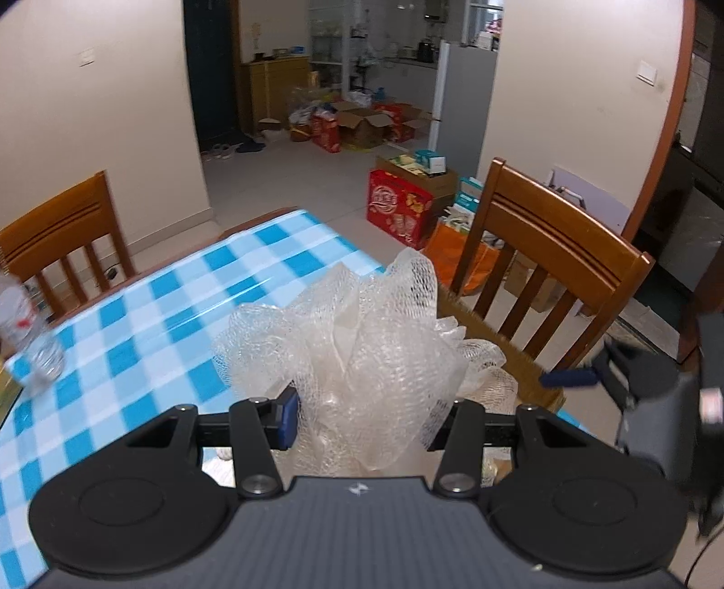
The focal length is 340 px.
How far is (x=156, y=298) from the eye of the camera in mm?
487

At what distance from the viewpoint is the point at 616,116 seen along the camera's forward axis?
3.157ft

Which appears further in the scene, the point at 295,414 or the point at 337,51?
the point at 337,51

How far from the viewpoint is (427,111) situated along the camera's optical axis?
359.1cm

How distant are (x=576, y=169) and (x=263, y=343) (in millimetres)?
1692

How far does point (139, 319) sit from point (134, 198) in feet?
5.391

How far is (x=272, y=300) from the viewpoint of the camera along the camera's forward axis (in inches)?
19.54

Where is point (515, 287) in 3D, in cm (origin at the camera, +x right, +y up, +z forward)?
(81.5, 8.8, 162.0)

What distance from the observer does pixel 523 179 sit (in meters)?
0.592

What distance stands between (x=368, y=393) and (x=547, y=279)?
162.9 cm

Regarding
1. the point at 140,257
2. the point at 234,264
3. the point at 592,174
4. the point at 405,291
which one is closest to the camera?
the point at 405,291

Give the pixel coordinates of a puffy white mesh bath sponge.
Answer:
[363,357]

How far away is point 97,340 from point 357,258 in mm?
462

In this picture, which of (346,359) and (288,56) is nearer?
(346,359)

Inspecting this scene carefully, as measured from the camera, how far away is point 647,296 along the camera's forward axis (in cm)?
164.3

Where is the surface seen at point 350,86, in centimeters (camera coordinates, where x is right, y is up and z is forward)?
(-9.5, 267.6, 352.5)

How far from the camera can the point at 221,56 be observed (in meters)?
2.736

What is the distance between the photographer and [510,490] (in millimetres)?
54
